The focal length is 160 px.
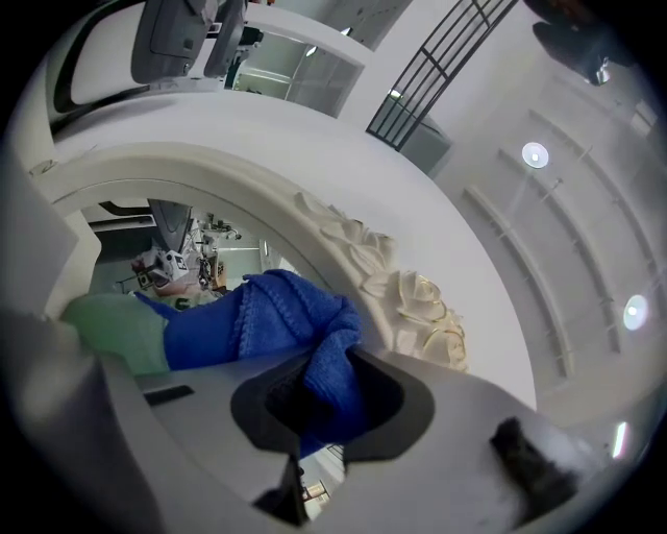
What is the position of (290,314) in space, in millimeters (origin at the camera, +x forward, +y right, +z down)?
(103, -32, 33)

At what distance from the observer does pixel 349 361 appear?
8.8 cm

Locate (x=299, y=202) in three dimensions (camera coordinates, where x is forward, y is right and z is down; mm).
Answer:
(145, -36, -62)

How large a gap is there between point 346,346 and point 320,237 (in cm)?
9.0

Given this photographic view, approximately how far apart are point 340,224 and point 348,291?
6.3cm

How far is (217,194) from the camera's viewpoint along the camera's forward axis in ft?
0.467

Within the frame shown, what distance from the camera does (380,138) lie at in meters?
2.159

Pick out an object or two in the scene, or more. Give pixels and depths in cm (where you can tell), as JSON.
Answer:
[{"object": "carved roses", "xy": [408, 296], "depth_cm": 12.3}, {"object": "cloth", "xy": [280, 323], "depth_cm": 10.1}, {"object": "mirror glass", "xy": [156, 250]}]

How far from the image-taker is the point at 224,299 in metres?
0.102

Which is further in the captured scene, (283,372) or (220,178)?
(220,178)

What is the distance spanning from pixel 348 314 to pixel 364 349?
0.087 feet

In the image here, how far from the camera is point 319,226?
0.456ft

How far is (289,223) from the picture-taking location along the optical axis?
0.142 m

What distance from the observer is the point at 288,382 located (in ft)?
0.229

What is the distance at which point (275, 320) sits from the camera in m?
0.100

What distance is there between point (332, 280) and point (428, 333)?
9.0cm

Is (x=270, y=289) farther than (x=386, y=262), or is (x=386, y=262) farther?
(x=386, y=262)

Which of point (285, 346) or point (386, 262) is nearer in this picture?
point (285, 346)
